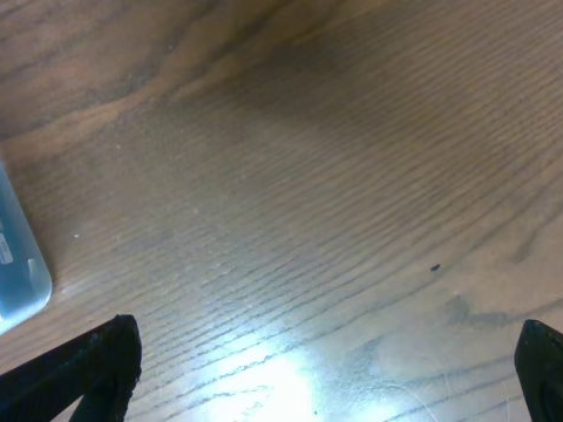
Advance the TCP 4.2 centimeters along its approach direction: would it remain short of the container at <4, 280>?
Yes
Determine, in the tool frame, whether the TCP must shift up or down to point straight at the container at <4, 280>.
Down
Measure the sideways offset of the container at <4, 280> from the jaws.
Left 16.0 centimeters
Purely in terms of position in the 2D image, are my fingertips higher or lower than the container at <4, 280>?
Lower
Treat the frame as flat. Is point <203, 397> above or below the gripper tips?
Below
